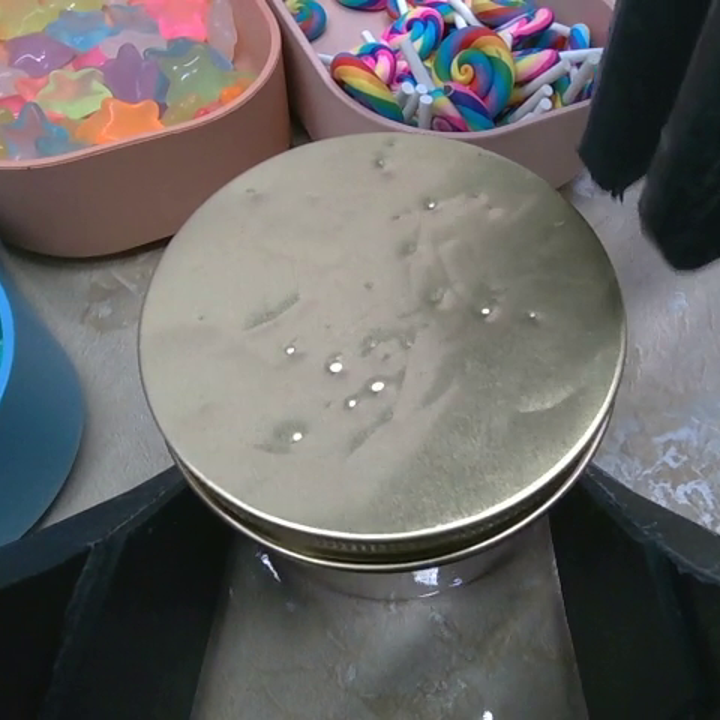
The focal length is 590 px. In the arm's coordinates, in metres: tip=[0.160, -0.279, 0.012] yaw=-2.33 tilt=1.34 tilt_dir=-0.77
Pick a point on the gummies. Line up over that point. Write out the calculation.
Gummies: pixel (74, 77)
Where the gripper would land: (394, 461)
Gap right in the picture: about -0.104 m
Gap up in the picture: about 0.117 m
Picture right, in the arm's axes = (cos(yaw), sin(yaw)) = (cos(-2.33), sin(-2.33)) = (-0.688, -0.725)
Picture up, in the arm's axes = (-sin(yaw), cos(yaw)) = (0.725, -0.688)
Move = gap right * picture right + gap up * picture up = -0.104 * (-0.688, -0.725) + 0.117 * (0.725, -0.688) = (0.156, -0.005) m
New position = tip + move = (0.160, -0.279) + (0.156, -0.005) = (0.316, -0.284) m
Distance to move = sqrt(0.156^2 + (-0.005)^2) = 0.156 m
Lined up already (within 0.02 m)? 0.156 >= 0.02, so no
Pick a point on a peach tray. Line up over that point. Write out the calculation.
Peach tray: pixel (119, 197)
Where the gripper would land: (394, 461)
Gap right in the picture: about -0.075 m
Gap up in the picture: about 0.063 m
Picture right, in the arm's axes = (cos(yaw), sin(yaw)) = (cos(-2.33), sin(-2.33)) = (-0.688, -0.725)
Picture up, in the arm's axes = (-sin(yaw), cos(yaw)) = (0.725, -0.688)
Move = gap right * picture right + gap up * picture up = -0.075 * (-0.688, -0.725) + 0.063 * (0.725, -0.688) = (0.097, 0.011) m
New position = tip + move = (0.160, -0.279) + (0.097, 0.011) = (0.257, -0.268) m
Distance to move = sqrt(0.097^2 + 0.011^2) = 0.098 m
Lined up already (within 0.02 m)? 0.098 >= 0.02, so no
